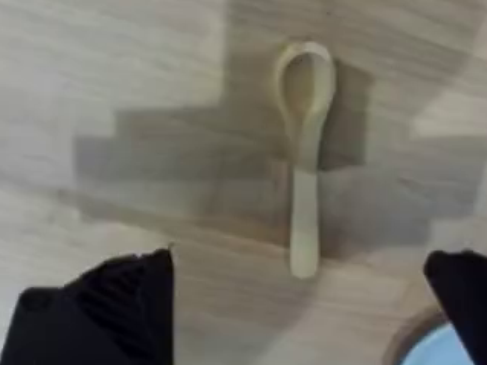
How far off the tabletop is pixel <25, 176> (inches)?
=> 0.0
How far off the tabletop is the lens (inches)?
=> 9.0
